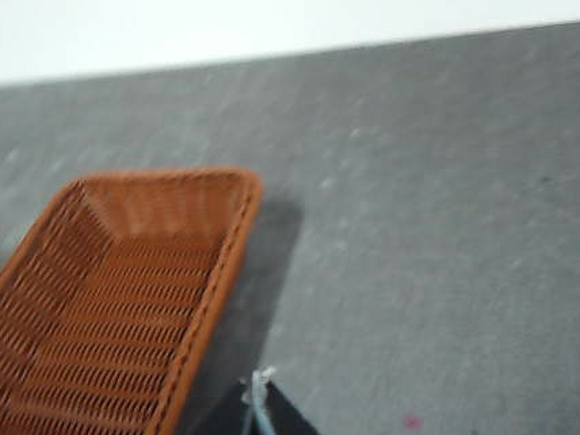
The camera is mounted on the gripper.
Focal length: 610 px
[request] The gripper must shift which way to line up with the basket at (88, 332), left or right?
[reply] left
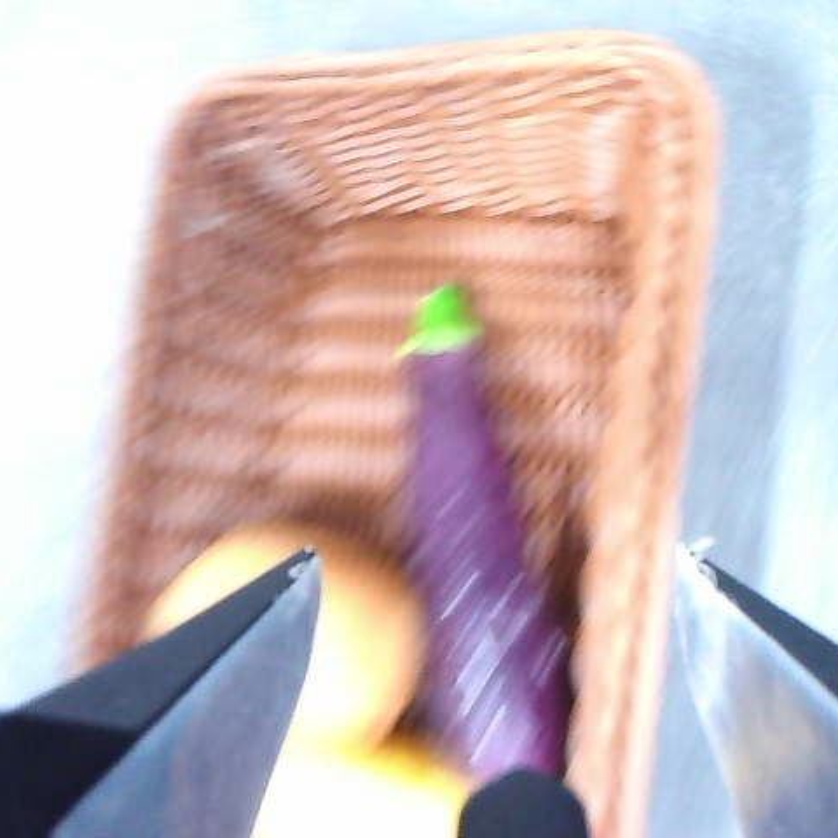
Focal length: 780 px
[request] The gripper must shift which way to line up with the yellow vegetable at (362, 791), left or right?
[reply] left
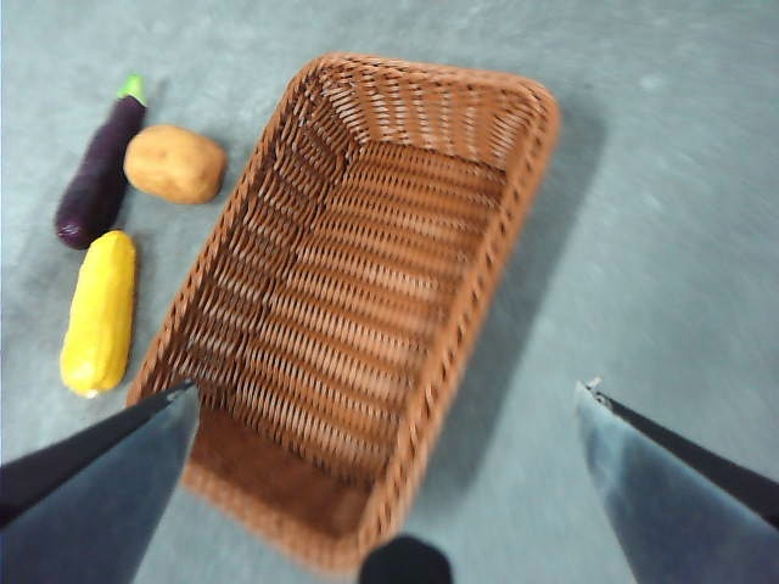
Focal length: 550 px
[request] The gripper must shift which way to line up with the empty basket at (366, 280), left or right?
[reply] left
